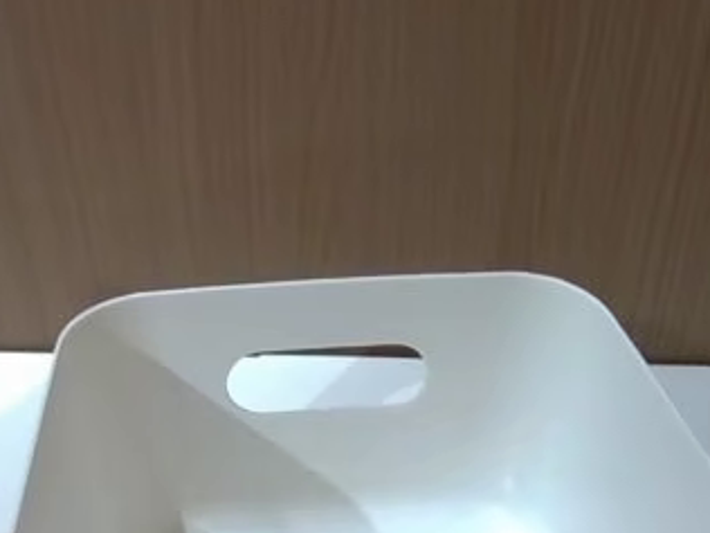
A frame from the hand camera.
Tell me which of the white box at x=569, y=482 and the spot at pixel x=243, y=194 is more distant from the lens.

The spot at pixel x=243, y=194.

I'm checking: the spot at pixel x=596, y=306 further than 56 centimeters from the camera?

No.

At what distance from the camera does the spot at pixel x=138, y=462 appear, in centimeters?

34.2 centimeters.

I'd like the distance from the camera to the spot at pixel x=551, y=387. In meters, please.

0.336 meters.

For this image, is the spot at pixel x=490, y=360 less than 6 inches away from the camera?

No.

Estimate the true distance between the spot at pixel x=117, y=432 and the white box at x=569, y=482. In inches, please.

6.8 inches.

